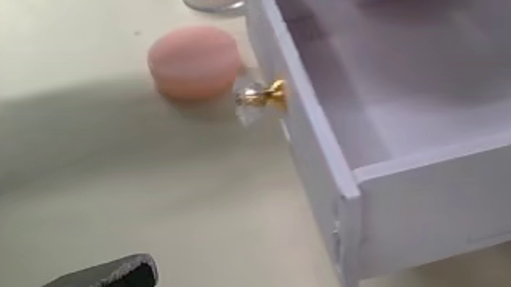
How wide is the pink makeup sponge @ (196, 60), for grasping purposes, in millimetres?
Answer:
approximately 51 mm
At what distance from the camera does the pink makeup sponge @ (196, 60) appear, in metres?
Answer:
approximately 0.360 m
